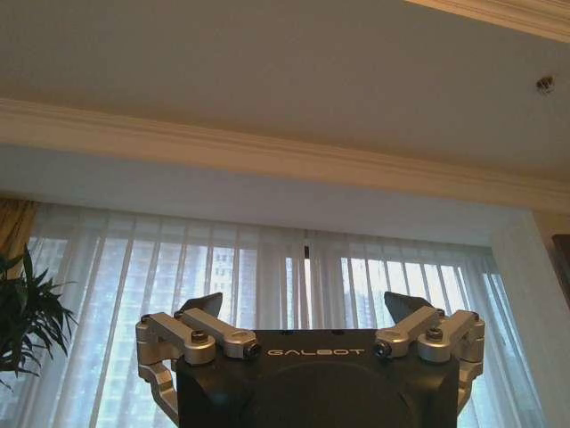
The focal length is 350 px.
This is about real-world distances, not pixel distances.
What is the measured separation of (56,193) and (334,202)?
1.69m

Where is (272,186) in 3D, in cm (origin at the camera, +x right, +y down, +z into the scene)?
(-7.0, -17.5, 202.8)

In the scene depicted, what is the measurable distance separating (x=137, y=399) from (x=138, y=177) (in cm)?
129.2

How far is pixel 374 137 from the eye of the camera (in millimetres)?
1978

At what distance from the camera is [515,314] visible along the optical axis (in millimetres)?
2283

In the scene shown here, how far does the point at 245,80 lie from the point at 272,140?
1.377 feet

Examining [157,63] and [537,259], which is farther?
[537,259]

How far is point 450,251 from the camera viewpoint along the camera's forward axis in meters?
3.04

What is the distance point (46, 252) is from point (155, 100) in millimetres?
1359

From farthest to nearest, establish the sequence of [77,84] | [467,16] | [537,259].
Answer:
[537,259]
[77,84]
[467,16]

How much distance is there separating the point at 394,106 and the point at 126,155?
4.534 feet

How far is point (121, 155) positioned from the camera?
1.77 metres

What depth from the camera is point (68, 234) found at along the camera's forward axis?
238.0 centimetres

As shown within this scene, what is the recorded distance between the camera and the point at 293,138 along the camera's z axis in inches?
78.21

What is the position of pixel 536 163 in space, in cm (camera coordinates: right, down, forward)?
(160.2, -33.9, 219.9)

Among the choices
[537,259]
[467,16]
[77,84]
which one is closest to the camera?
[467,16]

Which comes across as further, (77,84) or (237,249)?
(237,249)

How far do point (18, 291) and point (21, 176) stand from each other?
870mm

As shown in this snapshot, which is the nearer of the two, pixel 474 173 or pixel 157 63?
pixel 157 63

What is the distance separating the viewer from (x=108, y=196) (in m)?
2.14

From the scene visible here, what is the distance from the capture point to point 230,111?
1.80 m

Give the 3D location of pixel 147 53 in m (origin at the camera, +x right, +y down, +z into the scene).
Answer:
(-0.581, -0.697, 1.484)

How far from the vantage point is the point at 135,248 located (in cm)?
243.3
